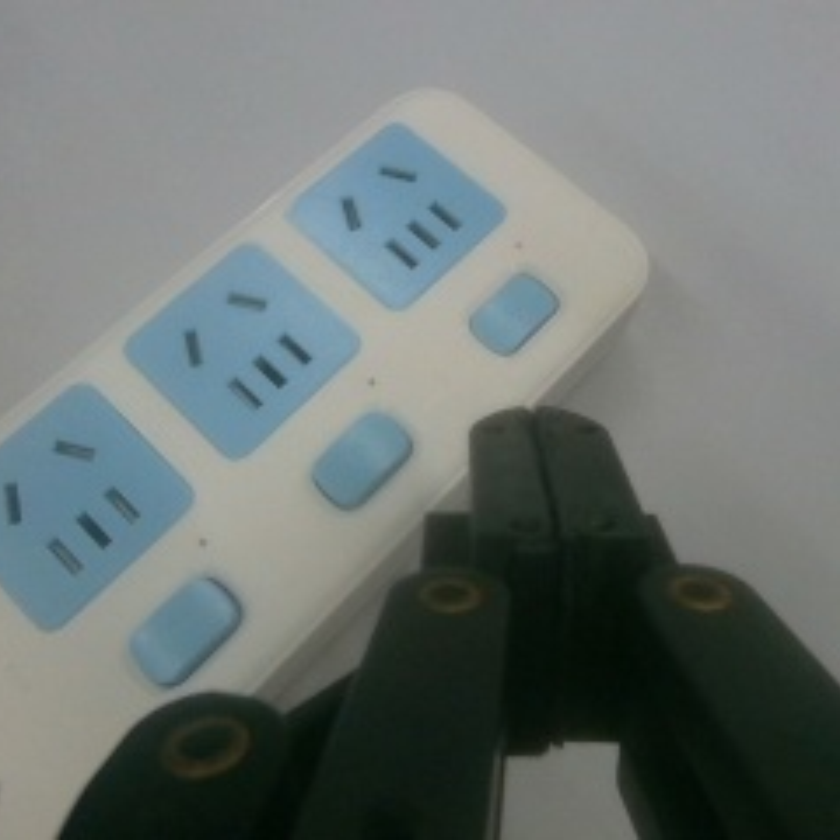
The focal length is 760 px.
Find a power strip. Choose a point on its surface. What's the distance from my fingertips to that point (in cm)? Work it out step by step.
Where the fingertips would meet: pixel (524, 464), depth ≈ 11.2 cm
Power strip: pixel (134, 554), depth ≈ 13.3 cm
Forward = object depth − fingertip depth = 13.3 − 11.2 = 2.1 cm
Right of the fingertips ≈ -6.7 cm
Down from the fingertips ≈ 1.7 cm
Straight-line distance = √(forward² + right² + down²) = √(2.1² + (-6.7)² + 1.7²) = 7.2 cm
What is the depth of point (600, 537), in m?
0.082
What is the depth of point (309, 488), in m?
0.139
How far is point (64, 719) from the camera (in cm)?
12.5
